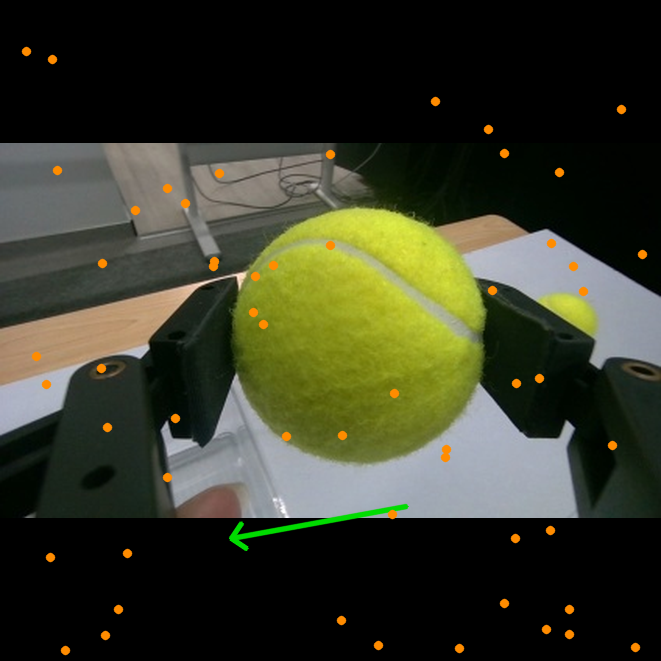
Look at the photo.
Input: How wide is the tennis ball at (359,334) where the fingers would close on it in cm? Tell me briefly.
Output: Around 6.7 centimeters, I'd say.
